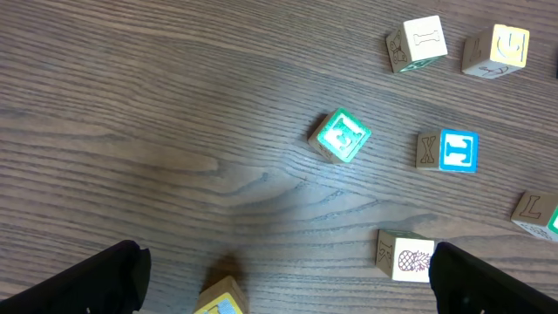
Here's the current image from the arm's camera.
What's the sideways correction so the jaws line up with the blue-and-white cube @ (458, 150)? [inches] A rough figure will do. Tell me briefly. It's 5 inches to the right.
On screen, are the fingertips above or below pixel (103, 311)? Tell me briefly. In the shot, the fingertips are above pixel (103, 311).
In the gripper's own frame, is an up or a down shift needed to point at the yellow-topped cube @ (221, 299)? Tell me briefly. Move down.
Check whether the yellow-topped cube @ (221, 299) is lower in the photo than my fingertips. Yes.
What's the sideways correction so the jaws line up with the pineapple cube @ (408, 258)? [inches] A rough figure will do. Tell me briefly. It's 4 inches to the right.
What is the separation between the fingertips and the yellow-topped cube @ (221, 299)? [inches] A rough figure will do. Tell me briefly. About 5 inches straight-line.
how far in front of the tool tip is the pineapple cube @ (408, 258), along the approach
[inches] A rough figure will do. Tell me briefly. 3 inches or so.
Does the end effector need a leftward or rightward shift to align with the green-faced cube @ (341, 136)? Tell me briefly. The answer is right.
